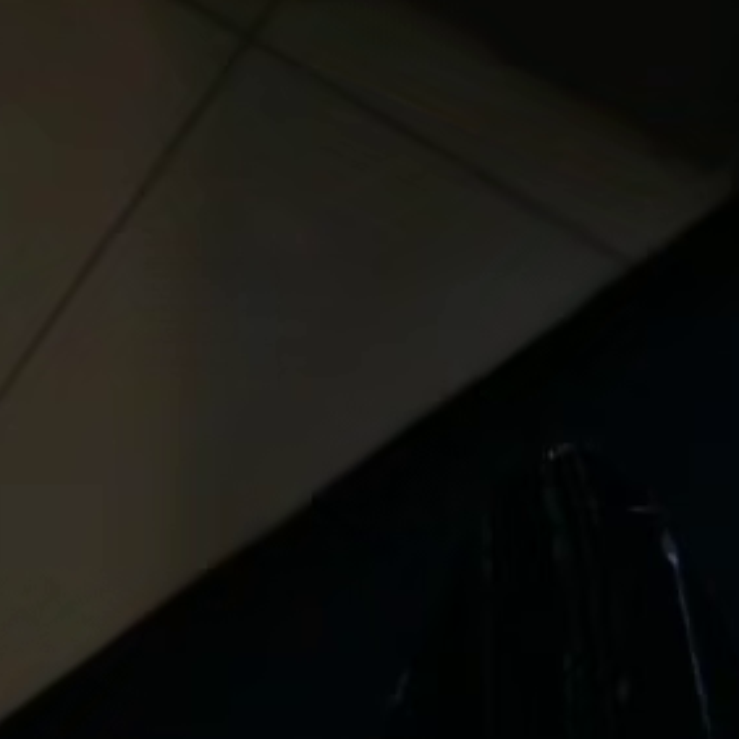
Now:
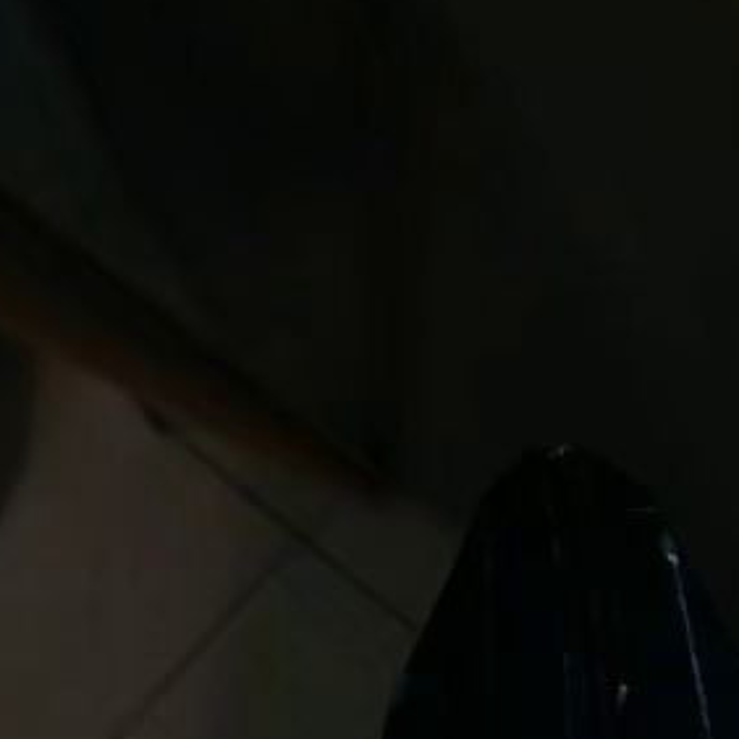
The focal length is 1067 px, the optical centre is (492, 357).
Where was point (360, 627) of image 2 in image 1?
[331, 128]
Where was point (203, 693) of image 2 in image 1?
[175, 213]
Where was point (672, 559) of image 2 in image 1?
on the gripper
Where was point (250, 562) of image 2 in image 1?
[200, 72]
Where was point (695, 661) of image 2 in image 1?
on the gripper
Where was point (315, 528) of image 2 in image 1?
[266, 29]
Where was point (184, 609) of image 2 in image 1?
[138, 130]
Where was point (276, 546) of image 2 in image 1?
[226, 52]
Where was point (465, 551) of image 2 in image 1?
on the gripper
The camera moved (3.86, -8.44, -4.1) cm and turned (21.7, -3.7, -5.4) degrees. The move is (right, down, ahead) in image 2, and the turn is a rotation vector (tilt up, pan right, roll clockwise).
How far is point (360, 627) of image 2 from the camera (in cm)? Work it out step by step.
In image 1: (331, 128)
Lens distortion: small
Corrected for the turn = (331, 128) rotated by (-21.7, 3.7, 5.4) degrees = (406, 526)
Disparity in y = 526 − 627 = -101 px
Pixels from centre = 526 − 357 = 169 px
Depth = (focal length × move down − pixels from centre × move ahead) / disparity = (1067 × (-8.44) − 169 × (-4.1)) / (-101) = (-9005.48 − (-692.9)) / (-101) = -8312.58 / (-101) = 82.3 cm
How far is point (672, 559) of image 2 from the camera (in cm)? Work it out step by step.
In image 1: it moves with the camera, so can't triangulate
Estimated depth ≈ 8.4 cm
